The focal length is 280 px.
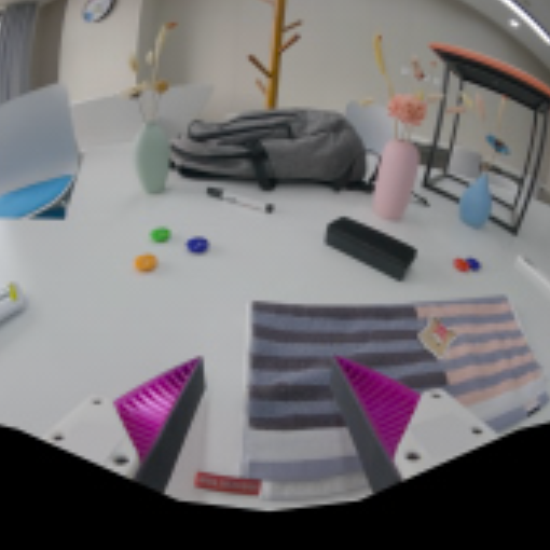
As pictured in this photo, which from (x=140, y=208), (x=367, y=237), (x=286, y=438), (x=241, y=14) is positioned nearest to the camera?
(x=286, y=438)

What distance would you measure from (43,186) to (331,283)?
3.209 ft

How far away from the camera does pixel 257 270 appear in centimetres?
34.7

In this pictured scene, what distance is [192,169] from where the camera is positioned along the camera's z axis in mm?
588

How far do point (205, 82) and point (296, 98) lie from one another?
2.802 ft

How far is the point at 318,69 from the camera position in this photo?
2.04m

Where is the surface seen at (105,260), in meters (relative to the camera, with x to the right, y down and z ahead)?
(-0.226, -0.016, 0.329)

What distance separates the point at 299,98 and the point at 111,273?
8.300ft

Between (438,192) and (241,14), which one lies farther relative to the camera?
(241,14)

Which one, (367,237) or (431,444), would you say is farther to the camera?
(367,237)

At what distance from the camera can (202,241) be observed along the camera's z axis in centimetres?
36.7

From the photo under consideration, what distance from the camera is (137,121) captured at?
47.55 inches

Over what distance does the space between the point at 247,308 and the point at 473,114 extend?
3383mm

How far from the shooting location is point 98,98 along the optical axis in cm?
105.5

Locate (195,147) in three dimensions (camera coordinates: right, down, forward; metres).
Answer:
(-0.169, -0.271, 0.545)

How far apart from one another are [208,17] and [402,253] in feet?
8.91

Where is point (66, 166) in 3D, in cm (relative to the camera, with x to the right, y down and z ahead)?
(-77.5, -38.6, 77.5)

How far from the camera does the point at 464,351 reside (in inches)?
9.45

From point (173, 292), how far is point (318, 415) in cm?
19.8

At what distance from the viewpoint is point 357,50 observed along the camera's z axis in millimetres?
1891

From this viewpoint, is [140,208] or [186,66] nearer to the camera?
[140,208]

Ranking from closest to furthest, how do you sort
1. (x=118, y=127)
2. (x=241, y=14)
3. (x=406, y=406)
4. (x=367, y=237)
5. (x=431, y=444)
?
(x=431, y=444), (x=406, y=406), (x=367, y=237), (x=118, y=127), (x=241, y=14)

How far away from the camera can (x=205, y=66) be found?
1980mm
